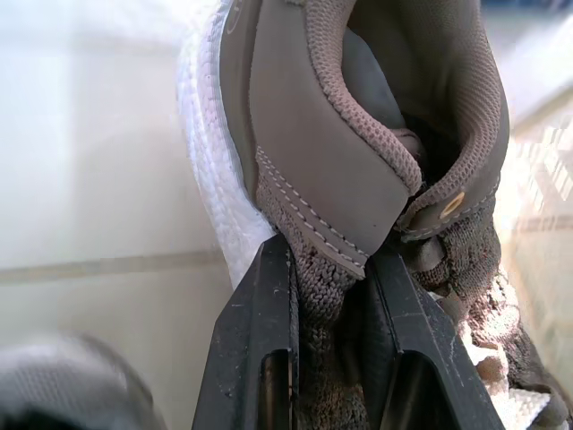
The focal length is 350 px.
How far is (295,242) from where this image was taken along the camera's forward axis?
7.6 centimetres

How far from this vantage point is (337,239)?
0.070 m

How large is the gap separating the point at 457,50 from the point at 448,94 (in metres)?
0.010

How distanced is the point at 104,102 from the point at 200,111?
0.092 metres

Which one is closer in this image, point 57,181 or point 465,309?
point 465,309

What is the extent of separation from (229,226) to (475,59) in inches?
2.98

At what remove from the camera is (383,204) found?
2.64 inches

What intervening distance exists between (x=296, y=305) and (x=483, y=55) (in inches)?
2.79

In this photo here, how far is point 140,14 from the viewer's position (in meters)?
0.199

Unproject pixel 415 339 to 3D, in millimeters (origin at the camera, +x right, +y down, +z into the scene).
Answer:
(22, 22, 60)

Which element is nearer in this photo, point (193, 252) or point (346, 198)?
point (346, 198)

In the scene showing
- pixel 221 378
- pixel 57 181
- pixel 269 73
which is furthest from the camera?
pixel 57 181

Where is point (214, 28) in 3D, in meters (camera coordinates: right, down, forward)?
(-0.022, -0.056, 0.107)

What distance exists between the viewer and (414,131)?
3.68 inches

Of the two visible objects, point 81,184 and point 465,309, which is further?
point 81,184

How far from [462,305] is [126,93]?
0.175 metres

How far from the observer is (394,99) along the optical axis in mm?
91

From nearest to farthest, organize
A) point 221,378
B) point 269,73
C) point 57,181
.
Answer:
point 221,378, point 269,73, point 57,181

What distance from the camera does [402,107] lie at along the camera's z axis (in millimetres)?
96

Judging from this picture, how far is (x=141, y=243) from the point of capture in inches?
5.95

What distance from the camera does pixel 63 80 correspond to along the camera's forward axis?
0.169m

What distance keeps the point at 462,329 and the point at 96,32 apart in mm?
216

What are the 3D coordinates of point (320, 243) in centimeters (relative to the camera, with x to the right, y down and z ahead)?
(0.7, 0.6, 7.1)
